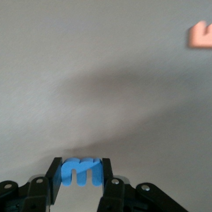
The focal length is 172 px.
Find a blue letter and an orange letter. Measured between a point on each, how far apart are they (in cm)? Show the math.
Blue letter: pixel (81, 171), depth ≈ 15.7 cm
Orange letter: pixel (210, 35), depth ≈ 15.6 cm
Difference in the image plane ≈ 17.2 cm
Depth difference = 15.7 - 15.6 = 0.1 cm
Straight-line distance = sqrt(difference in the image plane^2 + depth difference^2) = sqrt(17.2^2 + 0.1^2) = 17.2 cm
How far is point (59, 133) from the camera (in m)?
0.175
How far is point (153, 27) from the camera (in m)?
0.163
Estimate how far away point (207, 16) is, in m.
0.160
